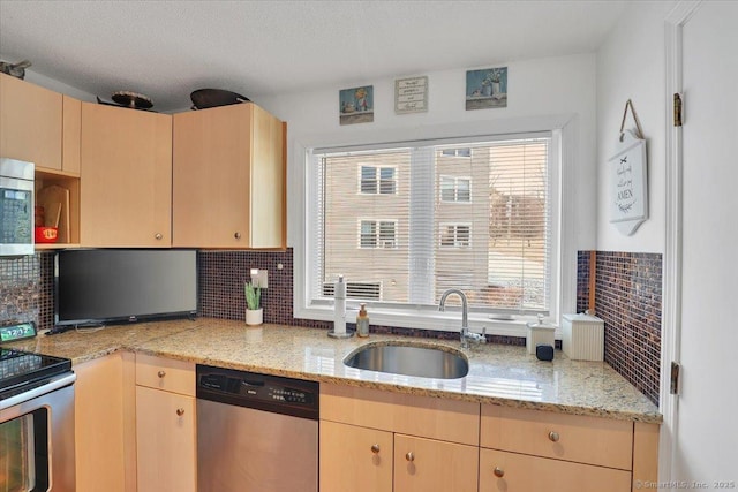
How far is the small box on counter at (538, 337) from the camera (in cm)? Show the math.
Endpoints: (540, 315), (528, 353)
True span ~ 19.2 cm
Span in the image = sqrt((540 - 528)**2 + (353 - 315)**2) = 40 px
Focal length ~ 350 px
Depth = focal length * true span / span in the image = 350 * 19.2 / 40 = 168.0 cm
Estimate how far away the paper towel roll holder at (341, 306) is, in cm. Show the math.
Endpoints: (338, 275), (345, 338)
True span ~ 35.5 cm
Span in the image = sqrt((345 - 338)**2 + (338 - 275)**2) = 63 px
Depth = focal length * true span / span in the image = 350 * 35.5 / 63 = 197.2 cm
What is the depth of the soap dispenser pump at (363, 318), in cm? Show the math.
Endpoints: (362, 303), (362, 337)
True span ~ 19.4 cm
Span in the image = 337 - 303 = 34 px
Depth = focal length * true span / span in the image = 350 * 19.4 / 34 = 199.7 cm
